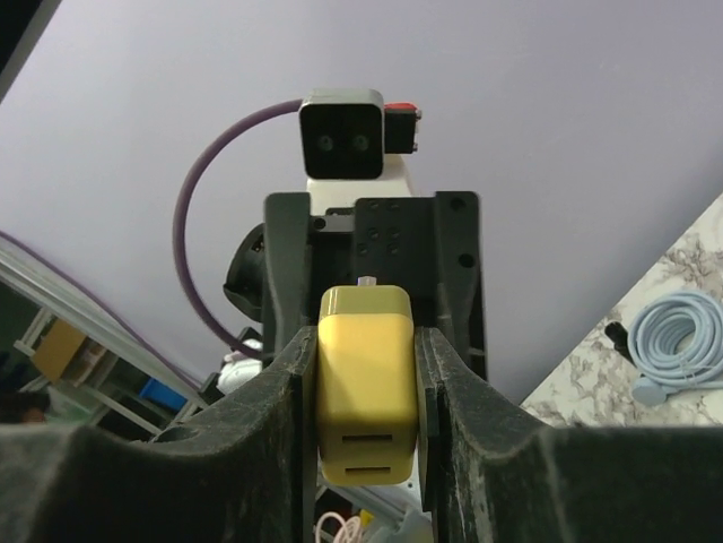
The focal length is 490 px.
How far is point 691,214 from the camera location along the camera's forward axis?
2.412 feet

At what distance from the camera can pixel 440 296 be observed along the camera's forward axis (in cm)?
19.2

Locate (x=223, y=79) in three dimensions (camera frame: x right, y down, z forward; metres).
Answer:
(-0.196, -0.273, 0.713)

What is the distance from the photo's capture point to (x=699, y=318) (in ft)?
1.714

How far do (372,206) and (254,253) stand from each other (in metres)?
0.107

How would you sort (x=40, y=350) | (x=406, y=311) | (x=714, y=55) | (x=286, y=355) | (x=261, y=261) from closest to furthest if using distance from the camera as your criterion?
1. (x=286, y=355)
2. (x=406, y=311)
3. (x=261, y=261)
4. (x=714, y=55)
5. (x=40, y=350)

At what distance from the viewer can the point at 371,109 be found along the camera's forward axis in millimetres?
242

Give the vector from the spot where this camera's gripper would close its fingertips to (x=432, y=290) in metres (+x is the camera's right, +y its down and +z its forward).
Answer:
(0.029, -0.011, 0.075)

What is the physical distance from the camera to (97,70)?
2.348 ft

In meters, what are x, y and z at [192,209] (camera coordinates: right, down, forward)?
(-0.255, -0.094, 0.764)

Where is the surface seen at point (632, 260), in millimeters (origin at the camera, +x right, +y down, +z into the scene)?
(438, -18, 760)

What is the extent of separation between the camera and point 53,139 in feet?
2.440

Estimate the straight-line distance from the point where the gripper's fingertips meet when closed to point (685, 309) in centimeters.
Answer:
54.6

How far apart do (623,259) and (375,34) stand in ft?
1.690

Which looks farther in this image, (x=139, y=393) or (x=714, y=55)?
(x=139, y=393)

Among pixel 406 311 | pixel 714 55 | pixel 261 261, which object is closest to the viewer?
pixel 406 311

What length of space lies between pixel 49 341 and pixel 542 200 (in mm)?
2516

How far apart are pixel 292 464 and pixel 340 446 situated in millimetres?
35

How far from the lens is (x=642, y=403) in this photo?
56.0cm

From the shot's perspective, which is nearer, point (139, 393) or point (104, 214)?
point (104, 214)

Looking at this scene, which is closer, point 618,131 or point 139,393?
point 618,131

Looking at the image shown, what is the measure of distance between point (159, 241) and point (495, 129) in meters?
0.541

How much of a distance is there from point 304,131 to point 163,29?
57.7 centimetres

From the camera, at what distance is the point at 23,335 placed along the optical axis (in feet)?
8.239

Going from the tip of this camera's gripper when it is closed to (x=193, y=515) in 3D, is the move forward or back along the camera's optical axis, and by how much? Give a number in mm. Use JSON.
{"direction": "back", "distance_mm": 97}

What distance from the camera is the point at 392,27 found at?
68.6cm

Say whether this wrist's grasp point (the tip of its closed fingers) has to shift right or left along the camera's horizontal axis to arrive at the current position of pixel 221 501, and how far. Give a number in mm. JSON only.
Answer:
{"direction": "left", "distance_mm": 19}
